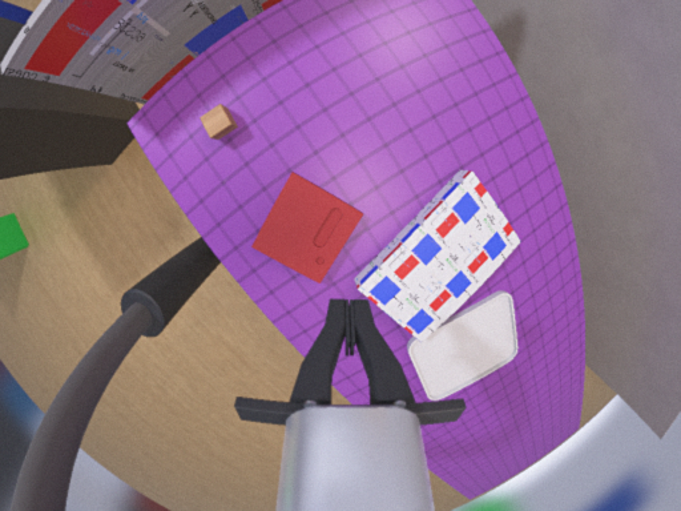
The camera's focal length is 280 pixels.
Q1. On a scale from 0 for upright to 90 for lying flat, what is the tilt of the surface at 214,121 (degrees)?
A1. ~90 degrees

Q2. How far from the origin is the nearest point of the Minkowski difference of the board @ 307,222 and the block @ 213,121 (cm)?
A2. ~9.5 cm

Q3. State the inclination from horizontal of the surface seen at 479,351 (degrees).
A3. ~0 degrees

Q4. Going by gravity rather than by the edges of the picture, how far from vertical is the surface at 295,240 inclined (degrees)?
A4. ~90 degrees

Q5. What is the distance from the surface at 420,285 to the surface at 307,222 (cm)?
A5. ~17.1 cm

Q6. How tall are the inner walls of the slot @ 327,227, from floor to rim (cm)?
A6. ~0.4 cm

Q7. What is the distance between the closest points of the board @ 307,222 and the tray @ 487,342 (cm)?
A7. ~18.3 cm

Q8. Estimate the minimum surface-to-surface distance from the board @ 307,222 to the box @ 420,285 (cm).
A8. ~4.1 cm

